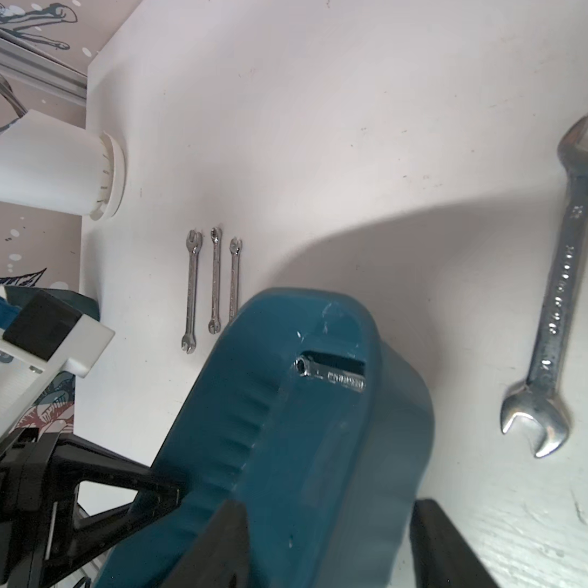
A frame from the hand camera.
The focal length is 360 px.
[request] How much left-right adjustment before the fingers are lined up with the small wrench at (195, 235)? Answer in inches.
[reply] 5.4 in left
[request] Compute the distance along the gripper's forward axis from the finger tips to the small wrench at (195, 235). Answer in inches.
[reply] roughly 12.4 in
